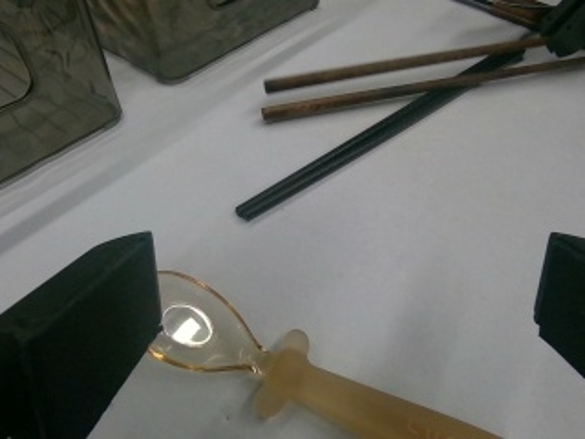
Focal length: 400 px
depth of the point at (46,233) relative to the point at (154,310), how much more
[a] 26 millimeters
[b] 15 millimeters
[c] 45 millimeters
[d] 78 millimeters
d
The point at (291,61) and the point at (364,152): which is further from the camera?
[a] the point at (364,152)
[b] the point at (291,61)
b
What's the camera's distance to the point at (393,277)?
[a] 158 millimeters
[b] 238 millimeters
a
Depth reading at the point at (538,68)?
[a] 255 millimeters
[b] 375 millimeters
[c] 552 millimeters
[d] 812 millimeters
a
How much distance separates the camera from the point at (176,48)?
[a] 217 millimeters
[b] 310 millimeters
a
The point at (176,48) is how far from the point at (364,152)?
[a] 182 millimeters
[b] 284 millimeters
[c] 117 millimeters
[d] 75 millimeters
c
